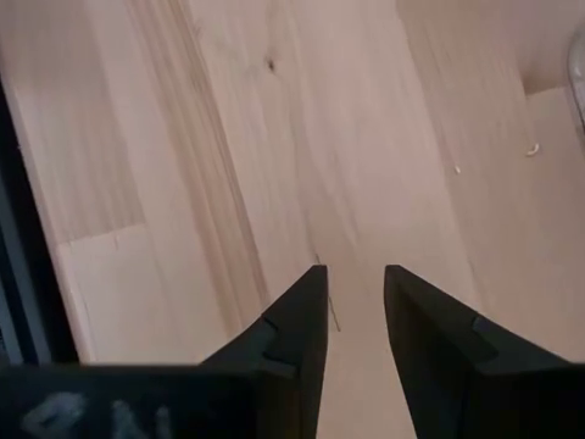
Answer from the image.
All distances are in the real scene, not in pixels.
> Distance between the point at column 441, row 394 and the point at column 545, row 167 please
15 cm.
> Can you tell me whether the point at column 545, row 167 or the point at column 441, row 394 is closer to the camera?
The point at column 441, row 394.
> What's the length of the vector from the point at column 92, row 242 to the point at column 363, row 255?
13 cm.
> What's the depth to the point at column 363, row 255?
18 cm.
